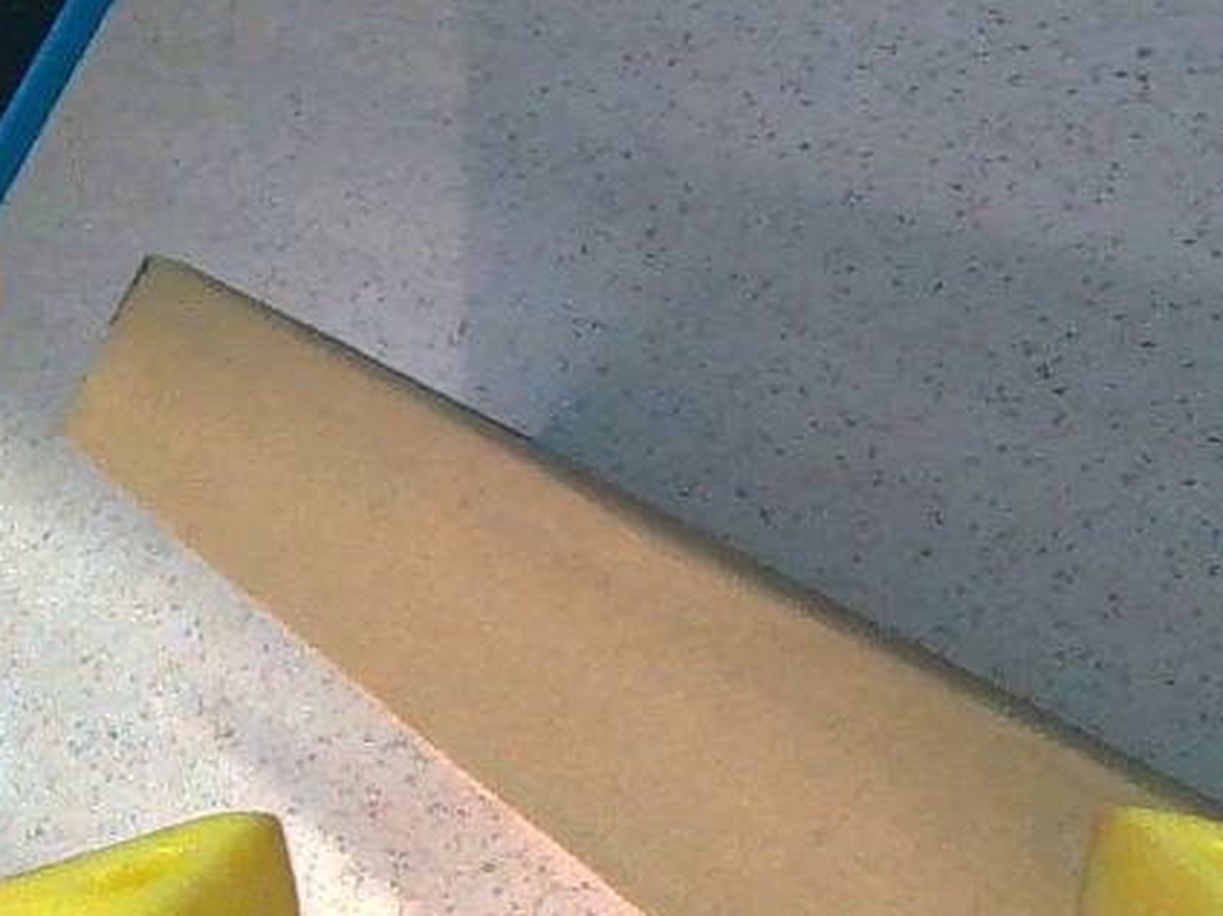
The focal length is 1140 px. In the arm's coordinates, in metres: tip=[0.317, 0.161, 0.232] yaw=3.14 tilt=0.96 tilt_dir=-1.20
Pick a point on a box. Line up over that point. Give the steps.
Box: at (666, 700)
Spot straight below the gripper: (902, 889)
Offset right in the picture ≈ -0.033 m
Offset up in the picture ≈ 0.027 m
Picture right, in the arm's axes = (cos(yaw), sin(yaw)) = (cos(3.14), sin(3.14)) = (-1.000, 0.002)
Picture up, in the arm's axes = (-sin(yaw), cos(yaw)) = (-0.002, -1.000)
Move = offset right × picture right + offset up × picture up = -0.033 × (-1.000, 0.002) + 0.027 × (-0.002, -1.000) = (0.033, -0.027) m
Target = tip + move = (0.317, 0.161) + (0.033, -0.027) = (0.350, 0.134) m
Distance to move = √(0.033² + (-0.027)²) = 0.043 m
Lined up to begin with (within 0.02 m)? 0.043 ≥ 0.02, so no
